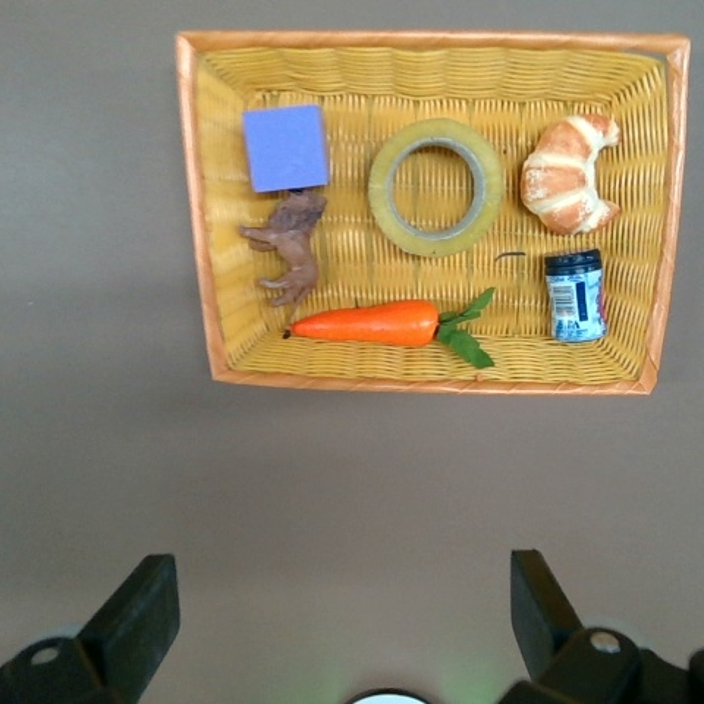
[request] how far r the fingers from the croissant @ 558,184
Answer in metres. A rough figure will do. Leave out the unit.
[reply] 0.39
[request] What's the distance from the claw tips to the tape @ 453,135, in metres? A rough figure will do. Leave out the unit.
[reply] 0.39
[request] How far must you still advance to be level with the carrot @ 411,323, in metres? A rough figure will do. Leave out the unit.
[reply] 0.36
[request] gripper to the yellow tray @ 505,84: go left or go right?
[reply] right
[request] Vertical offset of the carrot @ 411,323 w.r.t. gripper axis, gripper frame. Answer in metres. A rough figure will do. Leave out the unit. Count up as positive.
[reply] 0.05
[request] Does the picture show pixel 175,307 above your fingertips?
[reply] yes
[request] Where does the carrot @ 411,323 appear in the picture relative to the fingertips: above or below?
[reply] above
